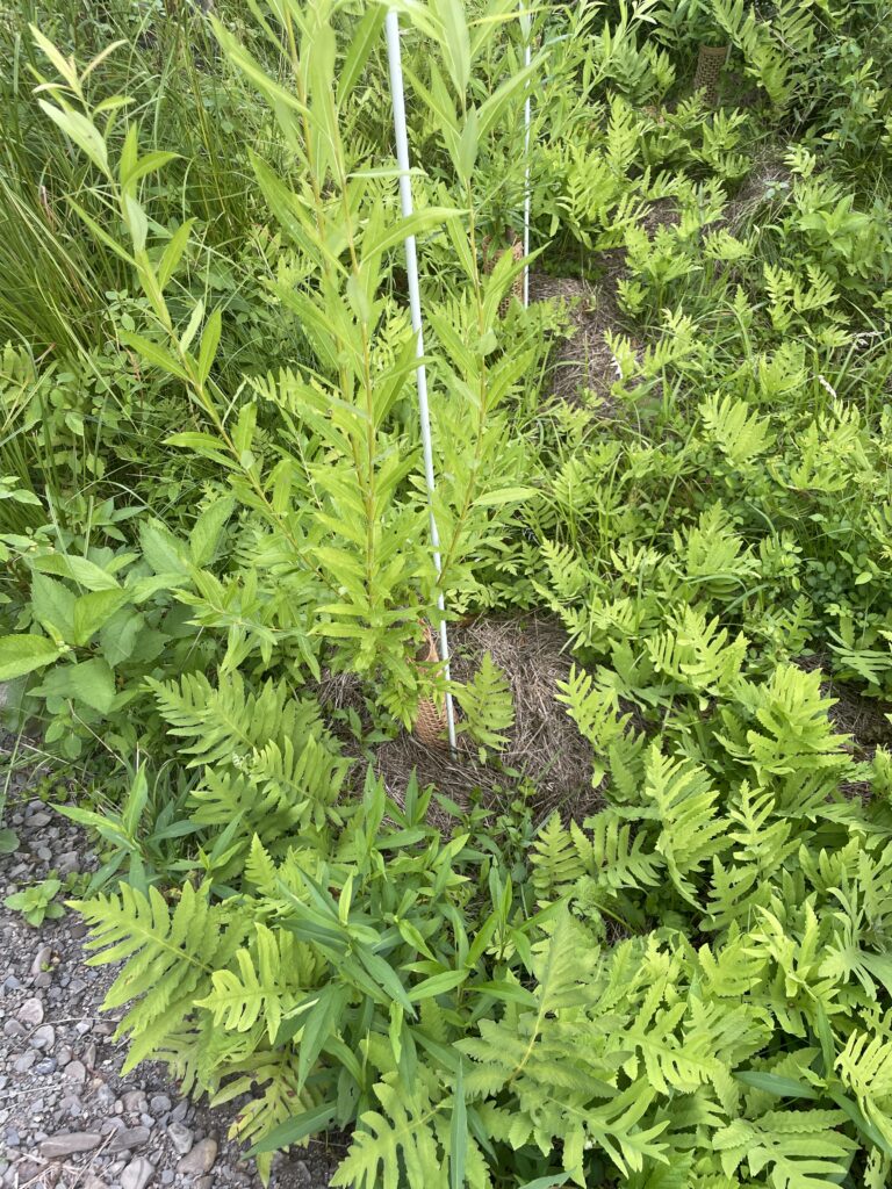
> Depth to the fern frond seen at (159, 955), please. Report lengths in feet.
4.8 feet
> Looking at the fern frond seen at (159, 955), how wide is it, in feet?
0.7 feet
